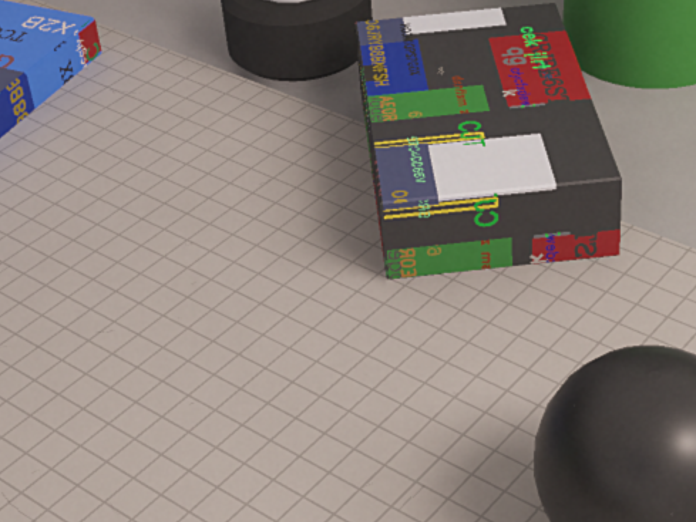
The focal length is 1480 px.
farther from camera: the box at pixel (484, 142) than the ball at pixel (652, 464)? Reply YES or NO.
YES.
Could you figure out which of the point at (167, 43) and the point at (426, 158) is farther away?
That would be the point at (167, 43).
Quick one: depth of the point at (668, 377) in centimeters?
Roughly 40.2 centimeters.
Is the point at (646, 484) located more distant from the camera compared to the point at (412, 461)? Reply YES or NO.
NO.
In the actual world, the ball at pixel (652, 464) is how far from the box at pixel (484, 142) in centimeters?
It's about 19.3 centimeters.
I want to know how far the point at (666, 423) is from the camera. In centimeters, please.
About 39.3 centimeters from the camera.
